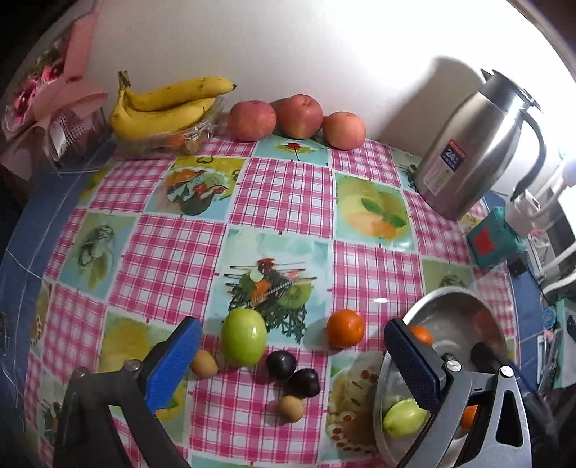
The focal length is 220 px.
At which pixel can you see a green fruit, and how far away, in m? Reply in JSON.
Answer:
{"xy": [244, 337], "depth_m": 0.161}

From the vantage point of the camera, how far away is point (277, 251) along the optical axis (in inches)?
9.36

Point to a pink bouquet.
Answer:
(50,101)

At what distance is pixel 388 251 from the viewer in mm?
256

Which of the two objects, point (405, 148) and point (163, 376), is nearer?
point (163, 376)

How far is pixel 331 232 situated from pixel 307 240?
0.104 feet

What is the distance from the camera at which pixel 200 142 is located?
0.29 m

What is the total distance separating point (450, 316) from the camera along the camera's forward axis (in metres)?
0.22

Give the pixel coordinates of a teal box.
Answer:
(494, 242)

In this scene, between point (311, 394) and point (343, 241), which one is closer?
point (311, 394)

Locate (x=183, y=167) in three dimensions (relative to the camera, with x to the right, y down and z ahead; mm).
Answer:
(-159, -126, 280)

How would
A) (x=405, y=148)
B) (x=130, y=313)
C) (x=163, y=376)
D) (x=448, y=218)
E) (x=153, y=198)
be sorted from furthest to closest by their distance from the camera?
(x=405, y=148) > (x=448, y=218) > (x=153, y=198) > (x=130, y=313) > (x=163, y=376)

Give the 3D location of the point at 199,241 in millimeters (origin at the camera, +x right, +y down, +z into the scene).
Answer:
(-102, -13, 231)

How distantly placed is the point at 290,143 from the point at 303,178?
0.305 feet

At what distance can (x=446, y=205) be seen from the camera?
292 millimetres

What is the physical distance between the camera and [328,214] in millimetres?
267

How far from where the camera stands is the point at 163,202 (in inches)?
9.70

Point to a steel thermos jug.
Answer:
[471,151]

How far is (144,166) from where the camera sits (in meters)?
0.28

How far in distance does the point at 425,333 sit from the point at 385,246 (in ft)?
0.39

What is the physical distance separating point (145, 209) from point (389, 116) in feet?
1.42
